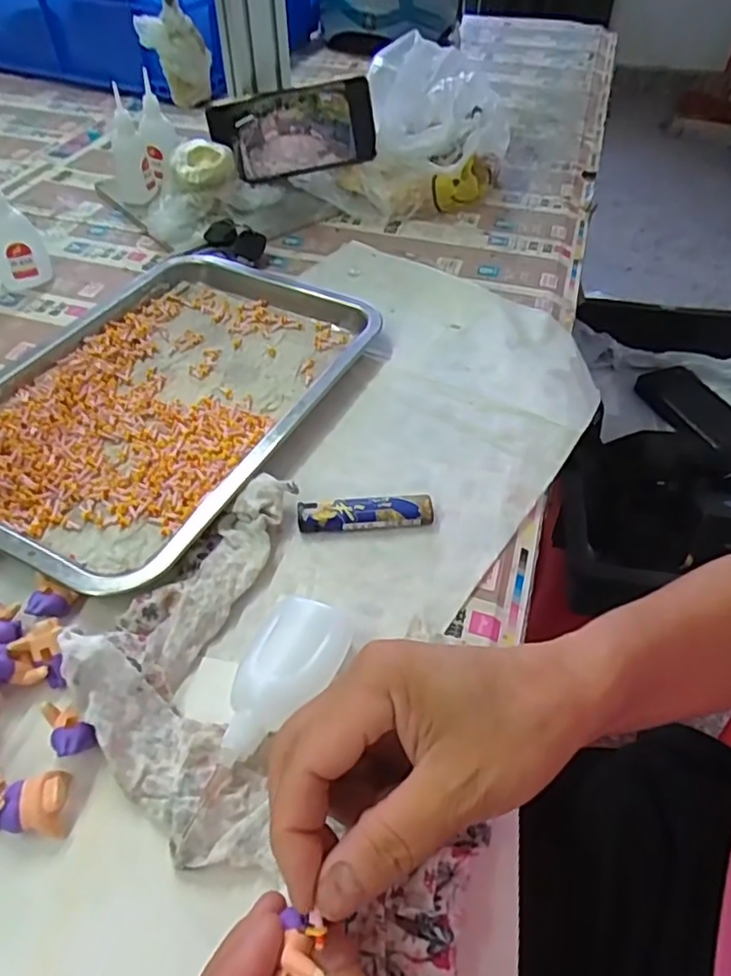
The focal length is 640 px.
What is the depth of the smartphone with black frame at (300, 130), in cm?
66.2
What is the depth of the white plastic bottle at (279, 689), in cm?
30.2
